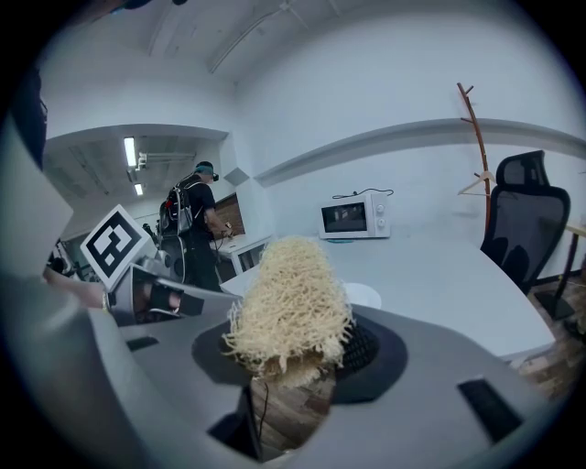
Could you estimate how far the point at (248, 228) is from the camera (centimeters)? It's 180 centimeters away.
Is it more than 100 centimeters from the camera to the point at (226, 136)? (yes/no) Yes
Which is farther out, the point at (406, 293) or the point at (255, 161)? The point at (255, 161) is the farther one.
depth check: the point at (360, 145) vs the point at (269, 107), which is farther I think the point at (269, 107).
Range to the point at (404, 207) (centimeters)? About 92 centimeters from the camera.
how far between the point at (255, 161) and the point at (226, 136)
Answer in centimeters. Just about 56 centimeters.
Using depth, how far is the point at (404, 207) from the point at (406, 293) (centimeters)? About 93 centimeters apart.
